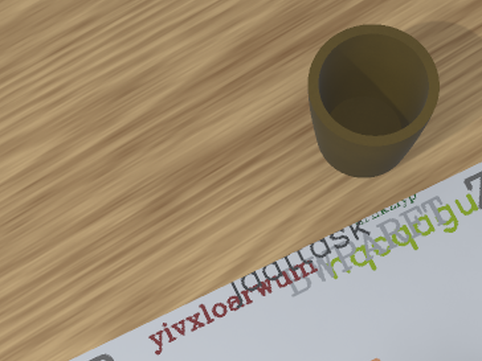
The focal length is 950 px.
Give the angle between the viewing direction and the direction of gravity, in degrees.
18
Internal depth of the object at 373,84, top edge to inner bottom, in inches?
2.0
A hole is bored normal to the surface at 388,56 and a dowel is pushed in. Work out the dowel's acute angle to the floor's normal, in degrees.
86
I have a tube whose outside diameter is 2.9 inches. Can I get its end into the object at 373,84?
No
